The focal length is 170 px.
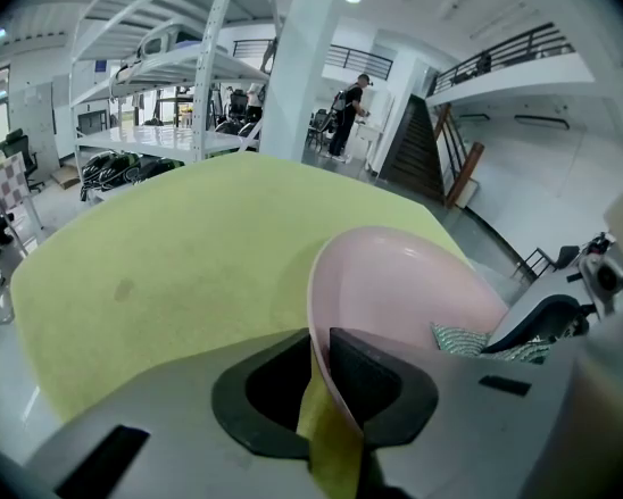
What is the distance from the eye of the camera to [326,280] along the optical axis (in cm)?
14.3

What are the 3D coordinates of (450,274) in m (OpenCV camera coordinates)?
(0.183, 0.034, 0.186)

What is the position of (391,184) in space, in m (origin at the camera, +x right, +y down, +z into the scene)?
(1.346, -1.098, 2.617)

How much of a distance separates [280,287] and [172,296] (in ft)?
0.314

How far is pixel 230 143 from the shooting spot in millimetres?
789

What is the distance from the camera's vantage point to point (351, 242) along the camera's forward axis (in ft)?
0.604

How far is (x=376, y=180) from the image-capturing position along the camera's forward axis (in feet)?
8.520

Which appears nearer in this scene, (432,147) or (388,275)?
(388,275)

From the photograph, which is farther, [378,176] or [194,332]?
[378,176]

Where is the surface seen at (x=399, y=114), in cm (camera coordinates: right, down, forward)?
(136.4, -213.2, 207.4)

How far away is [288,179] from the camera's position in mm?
375

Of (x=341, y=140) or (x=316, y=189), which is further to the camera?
(x=341, y=140)

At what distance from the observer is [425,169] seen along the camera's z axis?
2.785 meters

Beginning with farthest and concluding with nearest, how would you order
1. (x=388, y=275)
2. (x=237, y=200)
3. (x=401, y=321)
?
1. (x=237, y=200)
2. (x=388, y=275)
3. (x=401, y=321)

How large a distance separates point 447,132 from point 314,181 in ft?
15.342

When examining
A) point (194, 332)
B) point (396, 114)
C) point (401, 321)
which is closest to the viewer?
point (194, 332)

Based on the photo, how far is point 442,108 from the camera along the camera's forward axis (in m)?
2.745

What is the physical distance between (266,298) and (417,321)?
0.491ft

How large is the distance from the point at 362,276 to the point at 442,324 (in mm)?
107

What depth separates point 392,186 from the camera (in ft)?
8.340

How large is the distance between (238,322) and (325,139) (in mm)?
4751

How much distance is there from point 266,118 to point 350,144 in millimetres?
2966

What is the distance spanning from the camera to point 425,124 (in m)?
3.054
